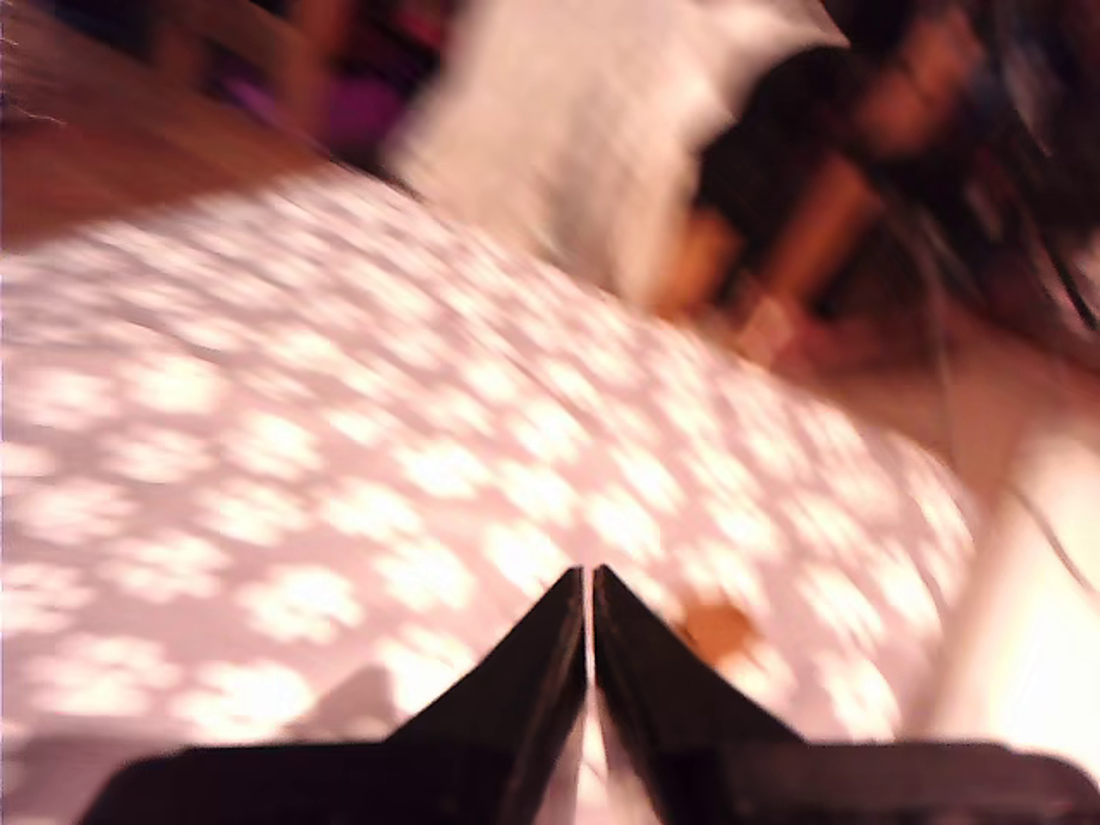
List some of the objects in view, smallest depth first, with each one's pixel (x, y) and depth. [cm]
small brown object: [715, 631]; 25.1 cm
small brown object: [710, 244]; 62.7 cm
white cloth: [569, 131]; 66.4 cm

